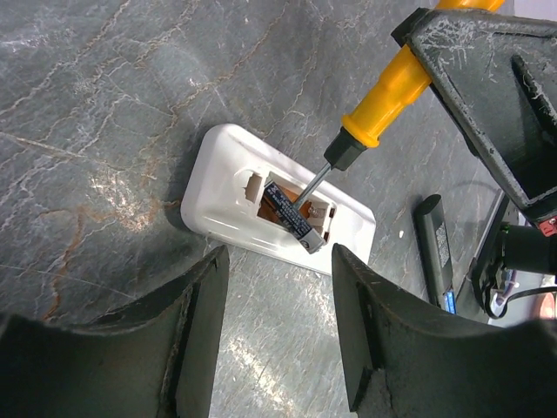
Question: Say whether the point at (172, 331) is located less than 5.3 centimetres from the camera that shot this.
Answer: No.

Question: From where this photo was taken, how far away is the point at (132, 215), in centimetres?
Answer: 13.2 centimetres from the camera.

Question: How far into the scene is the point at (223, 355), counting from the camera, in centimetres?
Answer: It's 16.5 centimetres away.

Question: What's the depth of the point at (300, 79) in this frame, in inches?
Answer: Its depth is about 7.6 inches.

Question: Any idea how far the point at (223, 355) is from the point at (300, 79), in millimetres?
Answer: Around 153 millimetres.

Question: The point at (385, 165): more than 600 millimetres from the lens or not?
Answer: No.

